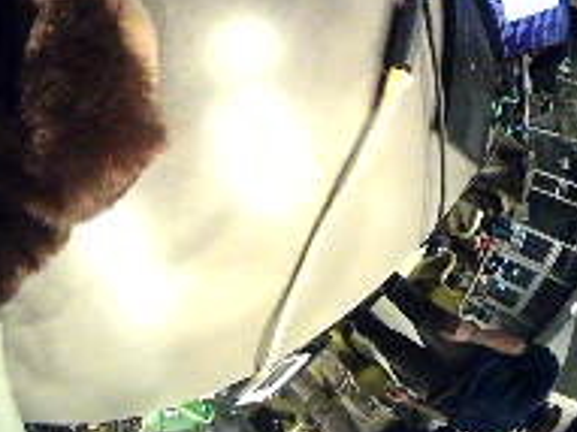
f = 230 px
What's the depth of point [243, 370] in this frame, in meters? 0.177 m.
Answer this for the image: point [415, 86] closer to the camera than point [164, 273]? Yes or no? No.
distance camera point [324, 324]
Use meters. 0.219 m.
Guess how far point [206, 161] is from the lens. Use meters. 0.087 m.
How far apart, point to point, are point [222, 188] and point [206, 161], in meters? 0.014 m.
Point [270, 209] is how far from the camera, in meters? 0.118 m.
